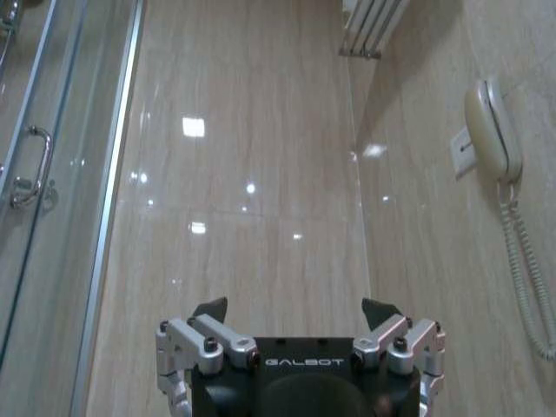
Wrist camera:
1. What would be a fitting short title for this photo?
Robot gripper in a bathroom
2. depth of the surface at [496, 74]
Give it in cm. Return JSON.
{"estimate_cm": 73.0}
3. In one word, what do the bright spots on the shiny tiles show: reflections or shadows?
Reflections
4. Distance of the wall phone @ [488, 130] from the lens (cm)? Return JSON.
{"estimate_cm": 68.4}
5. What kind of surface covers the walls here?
The walls are covered in glossy beige tiles with a stone-like grain.
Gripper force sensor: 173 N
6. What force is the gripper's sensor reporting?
173 N
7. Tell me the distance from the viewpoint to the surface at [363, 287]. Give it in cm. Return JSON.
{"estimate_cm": 128.1}
